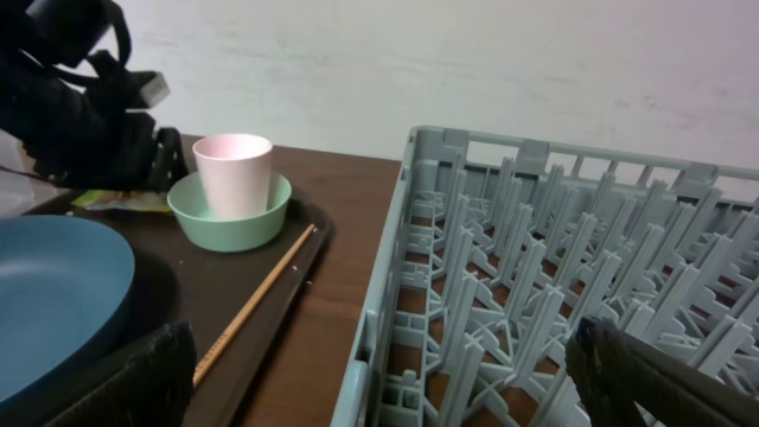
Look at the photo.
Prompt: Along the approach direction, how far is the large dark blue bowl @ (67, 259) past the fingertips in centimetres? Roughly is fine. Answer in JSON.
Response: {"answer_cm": 21}

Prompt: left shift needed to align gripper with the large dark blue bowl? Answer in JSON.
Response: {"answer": true}

